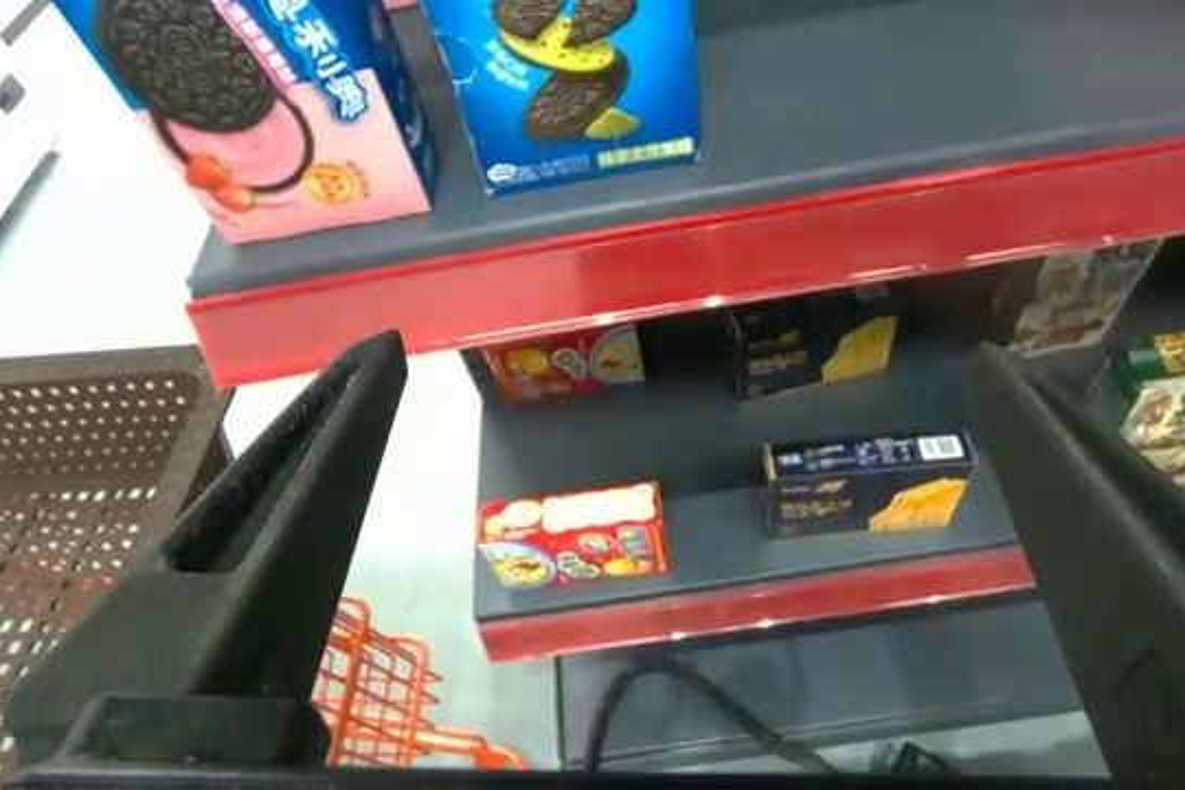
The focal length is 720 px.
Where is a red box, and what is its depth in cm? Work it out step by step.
Position in the image: (562, 538)
Endpoints: (482, 550), (664, 526)
Apparent size = sqrt((664 - 482)^2 + (550 - 526)^2) = 184 px
Physical size: about 16.7 cm
Depth = focal length * physical size / apparent size = 720 * 16.7 / 184 = 65.3 cm
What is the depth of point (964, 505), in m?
0.696
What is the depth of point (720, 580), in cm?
69.5
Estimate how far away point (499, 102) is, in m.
0.276
